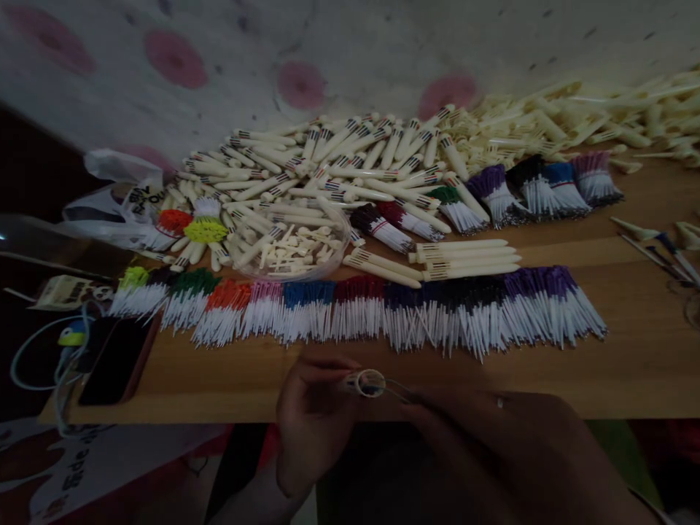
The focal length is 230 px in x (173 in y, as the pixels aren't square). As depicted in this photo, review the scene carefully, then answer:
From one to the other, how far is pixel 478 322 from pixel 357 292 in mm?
150

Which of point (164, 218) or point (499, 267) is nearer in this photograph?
point (499, 267)

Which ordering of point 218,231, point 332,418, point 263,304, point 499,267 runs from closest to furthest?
point 332,418, point 499,267, point 263,304, point 218,231

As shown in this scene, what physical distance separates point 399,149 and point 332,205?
17.0 cm

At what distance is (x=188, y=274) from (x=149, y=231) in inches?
6.05

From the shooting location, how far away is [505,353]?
0.840 ft

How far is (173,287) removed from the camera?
38.3 cm

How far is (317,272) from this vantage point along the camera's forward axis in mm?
323

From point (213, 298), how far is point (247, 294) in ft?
0.190

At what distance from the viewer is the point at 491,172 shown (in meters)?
0.330

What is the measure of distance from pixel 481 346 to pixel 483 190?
10.98 inches

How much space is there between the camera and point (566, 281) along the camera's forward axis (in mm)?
280

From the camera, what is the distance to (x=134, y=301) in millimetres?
378

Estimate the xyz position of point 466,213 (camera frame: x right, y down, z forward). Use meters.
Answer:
(0.163, -0.091, 0.328)

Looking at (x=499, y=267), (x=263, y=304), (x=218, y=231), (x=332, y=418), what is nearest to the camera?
(x=332, y=418)

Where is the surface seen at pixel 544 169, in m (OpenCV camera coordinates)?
(0.265, -0.169, 0.325)

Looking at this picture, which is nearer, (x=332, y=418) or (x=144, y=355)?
(x=332, y=418)

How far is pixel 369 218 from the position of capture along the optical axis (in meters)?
0.333

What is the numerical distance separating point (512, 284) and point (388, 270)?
15.0cm

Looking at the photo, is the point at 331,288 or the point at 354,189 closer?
the point at 331,288

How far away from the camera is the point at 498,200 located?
327 millimetres

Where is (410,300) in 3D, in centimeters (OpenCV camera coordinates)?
(7.9, 6.5, 30.3)

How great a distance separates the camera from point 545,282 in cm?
27.4
